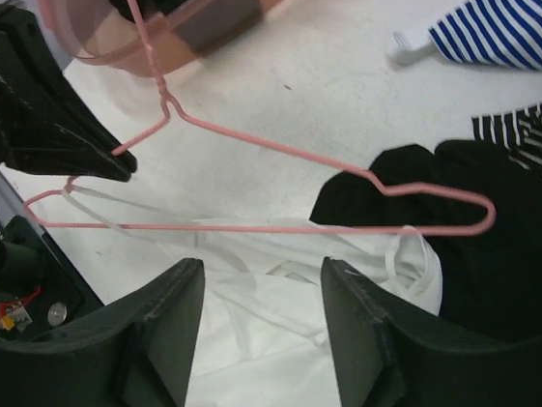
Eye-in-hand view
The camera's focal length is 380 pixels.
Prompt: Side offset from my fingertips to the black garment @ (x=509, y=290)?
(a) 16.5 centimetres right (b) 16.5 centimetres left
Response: a

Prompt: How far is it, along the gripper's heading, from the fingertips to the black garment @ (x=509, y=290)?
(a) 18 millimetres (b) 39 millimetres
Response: b

